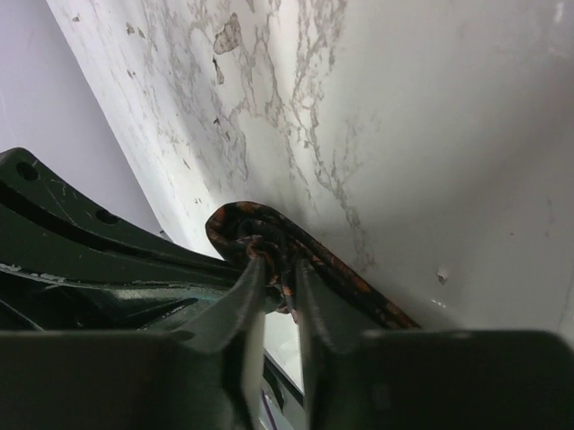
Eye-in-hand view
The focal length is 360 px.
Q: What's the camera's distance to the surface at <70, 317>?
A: Its depth is about 0.14m.
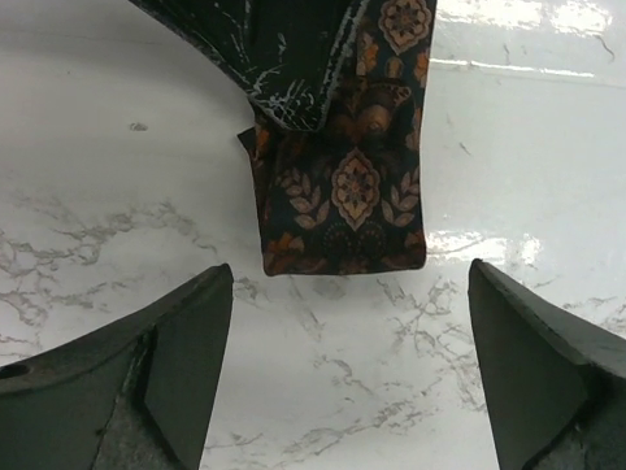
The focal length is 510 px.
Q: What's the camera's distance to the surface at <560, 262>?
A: Its depth is about 0.19m.
